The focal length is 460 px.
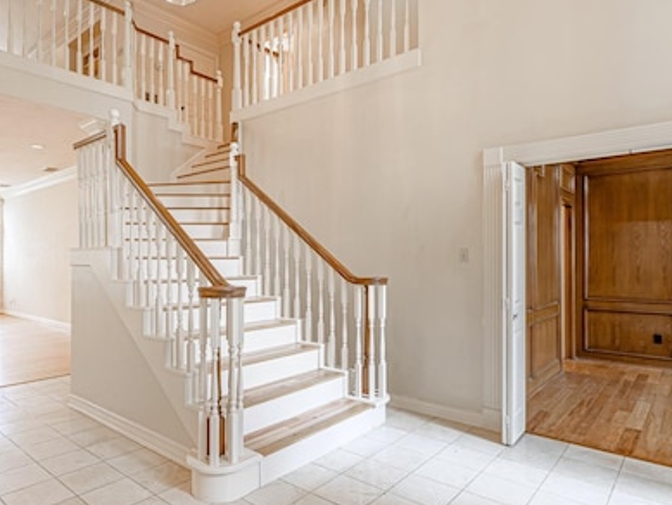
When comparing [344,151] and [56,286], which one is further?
[56,286]

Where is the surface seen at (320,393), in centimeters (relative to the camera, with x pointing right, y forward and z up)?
(-15, 349, -107)

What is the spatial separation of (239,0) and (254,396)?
6450mm

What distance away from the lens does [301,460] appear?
293 cm

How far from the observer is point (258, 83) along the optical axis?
5435mm

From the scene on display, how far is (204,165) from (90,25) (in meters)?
2.09

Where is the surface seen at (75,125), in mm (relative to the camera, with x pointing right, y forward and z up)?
(-3190, 5145, 1546)

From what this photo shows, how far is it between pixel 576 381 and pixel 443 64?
3.70 metres

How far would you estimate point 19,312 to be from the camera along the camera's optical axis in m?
9.44

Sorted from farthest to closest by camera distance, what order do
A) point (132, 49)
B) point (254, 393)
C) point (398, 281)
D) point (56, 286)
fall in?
point (56, 286), point (132, 49), point (398, 281), point (254, 393)

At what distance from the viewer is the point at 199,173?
19.0 feet

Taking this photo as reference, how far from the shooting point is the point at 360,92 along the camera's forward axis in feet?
14.8

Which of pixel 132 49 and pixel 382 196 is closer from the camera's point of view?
pixel 382 196

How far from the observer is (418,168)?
13.7 ft

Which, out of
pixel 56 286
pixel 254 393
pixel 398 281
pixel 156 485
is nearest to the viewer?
pixel 156 485

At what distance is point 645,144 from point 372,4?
340 centimetres

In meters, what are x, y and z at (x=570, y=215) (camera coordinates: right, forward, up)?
(3.00, 6.55, 0.49)

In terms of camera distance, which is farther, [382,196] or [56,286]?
[56,286]

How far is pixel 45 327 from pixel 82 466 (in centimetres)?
674

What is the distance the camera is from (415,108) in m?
4.19

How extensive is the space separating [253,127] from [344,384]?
10.5ft

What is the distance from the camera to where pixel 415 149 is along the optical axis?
4178mm

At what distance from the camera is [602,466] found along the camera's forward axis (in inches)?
129
